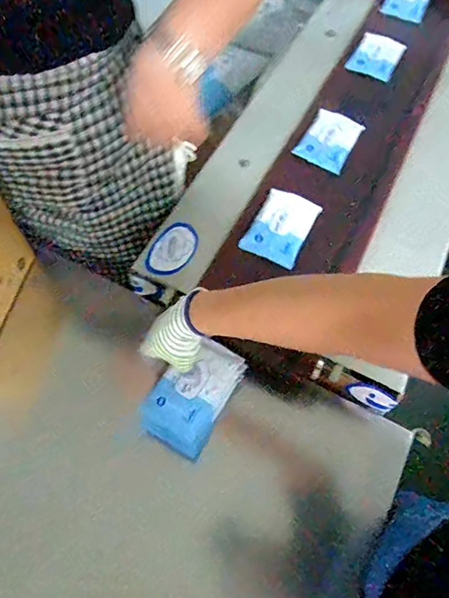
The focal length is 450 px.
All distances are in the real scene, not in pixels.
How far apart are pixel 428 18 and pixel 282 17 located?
49.9 cm

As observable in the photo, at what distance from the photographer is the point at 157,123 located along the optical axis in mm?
691

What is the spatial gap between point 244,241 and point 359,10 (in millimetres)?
1088

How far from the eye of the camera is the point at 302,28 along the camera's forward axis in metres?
1.488

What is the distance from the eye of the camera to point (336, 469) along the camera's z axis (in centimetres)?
89.1

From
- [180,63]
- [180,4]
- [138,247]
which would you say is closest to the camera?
[180,63]

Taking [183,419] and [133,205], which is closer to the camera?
[183,419]

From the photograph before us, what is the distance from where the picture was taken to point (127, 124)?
0.667 meters

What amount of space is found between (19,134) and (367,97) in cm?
84.1

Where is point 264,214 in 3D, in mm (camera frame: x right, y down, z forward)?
(66, -139, 748)

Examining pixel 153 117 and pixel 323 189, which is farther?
pixel 323 189

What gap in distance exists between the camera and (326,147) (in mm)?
870

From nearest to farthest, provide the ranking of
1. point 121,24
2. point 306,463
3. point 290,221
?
1. point 121,24
2. point 290,221
3. point 306,463

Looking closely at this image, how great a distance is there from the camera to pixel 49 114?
0.595 m

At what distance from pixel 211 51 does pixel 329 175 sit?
36.1 centimetres

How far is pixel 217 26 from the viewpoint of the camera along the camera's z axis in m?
0.563

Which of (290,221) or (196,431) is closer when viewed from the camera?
(196,431)

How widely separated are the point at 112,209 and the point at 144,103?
17.6cm

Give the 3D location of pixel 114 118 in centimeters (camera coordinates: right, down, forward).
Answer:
(-15.7, -25.8, 64.5)

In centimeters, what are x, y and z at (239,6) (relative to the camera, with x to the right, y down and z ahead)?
(1.9, -36.2, 55.9)

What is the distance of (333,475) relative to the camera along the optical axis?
2.929ft

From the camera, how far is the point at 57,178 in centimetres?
67.1

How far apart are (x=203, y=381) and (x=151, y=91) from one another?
424 mm
